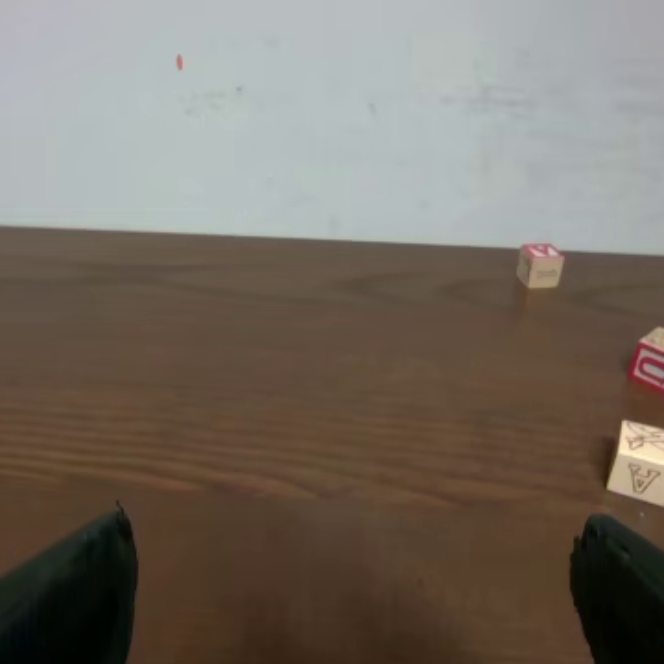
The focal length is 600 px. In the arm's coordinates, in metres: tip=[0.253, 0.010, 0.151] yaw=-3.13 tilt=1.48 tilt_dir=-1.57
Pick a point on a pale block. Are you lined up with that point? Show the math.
Pale block: at (644, 467)
Spot straight below the gripper: below the picture
Error right in the picture ≈ 0.157 m
Error up in the picture ≈ 0.165 m
Picture right, in the arm's axes = (cos(yaw), sin(yaw)) = (cos(-3.13), sin(-3.13)) = (-1.000, -0.012)
Picture up, in the arm's axes = (-sin(yaw), cos(yaw)) = (0.012, -1.000)
Move = error right · picture right + error up · picture up = 0.157 · (-1.000, -0.012) + 0.165 · (0.012, -1.000) = (-0.155, -0.167) m
Goal = tip + move = (0.253, 0.010) + (-0.155, -0.167) = (0.098, -0.157) m
Length of the move = √((-0.155)² + (-0.167)²) = 0.228 m
Lined up (within 0.02 m)? 0.228 ≥ 0.02, so no
